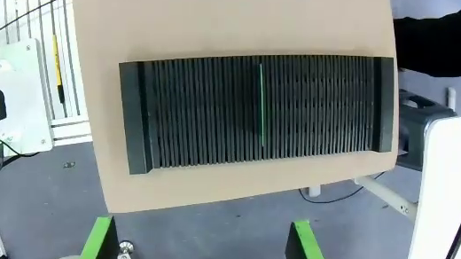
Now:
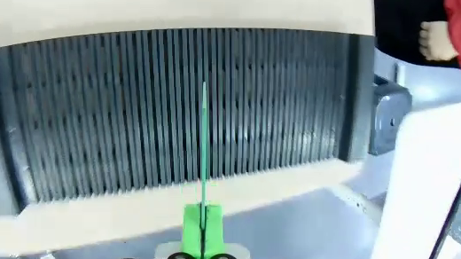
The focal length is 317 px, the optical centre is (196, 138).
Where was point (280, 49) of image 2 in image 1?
[325, 68]
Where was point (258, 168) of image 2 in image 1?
[312, 153]
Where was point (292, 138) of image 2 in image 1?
[336, 132]
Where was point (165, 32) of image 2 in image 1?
[251, 57]
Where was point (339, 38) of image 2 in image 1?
[366, 60]
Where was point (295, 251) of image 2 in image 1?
out of view
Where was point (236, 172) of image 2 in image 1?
[297, 155]
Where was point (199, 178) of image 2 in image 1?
[271, 158]
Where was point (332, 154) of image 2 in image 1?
[367, 146]
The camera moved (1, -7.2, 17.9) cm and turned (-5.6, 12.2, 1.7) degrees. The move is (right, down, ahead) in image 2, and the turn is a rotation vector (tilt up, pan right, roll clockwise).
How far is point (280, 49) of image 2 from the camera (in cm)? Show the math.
Same point in image 1: (325, 68)
Lens distortion: too large to triangulate
Depth: about 35.0 cm
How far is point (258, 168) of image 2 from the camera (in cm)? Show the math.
Same point in image 1: (312, 153)
Lens distortion: too large to triangulate
Depth: about 39.4 cm
